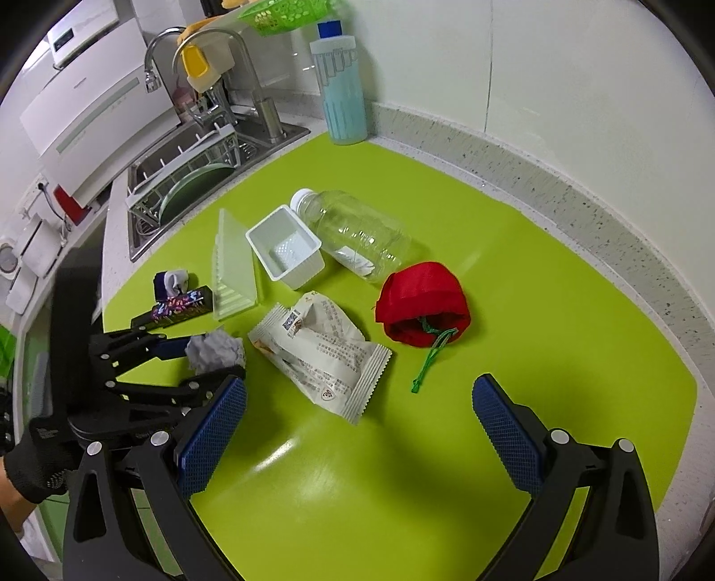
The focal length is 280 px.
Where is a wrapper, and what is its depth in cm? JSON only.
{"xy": [326, 352], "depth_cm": 18.4}
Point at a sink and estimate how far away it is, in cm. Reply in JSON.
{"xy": [165, 155], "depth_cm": 73.0}
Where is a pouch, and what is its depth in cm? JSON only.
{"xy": [422, 308], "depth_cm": 17.5}
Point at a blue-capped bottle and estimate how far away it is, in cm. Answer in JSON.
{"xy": [341, 89], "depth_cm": 30.0}
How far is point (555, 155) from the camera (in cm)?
20.6
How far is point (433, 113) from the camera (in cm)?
29.4
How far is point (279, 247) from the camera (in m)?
0.284
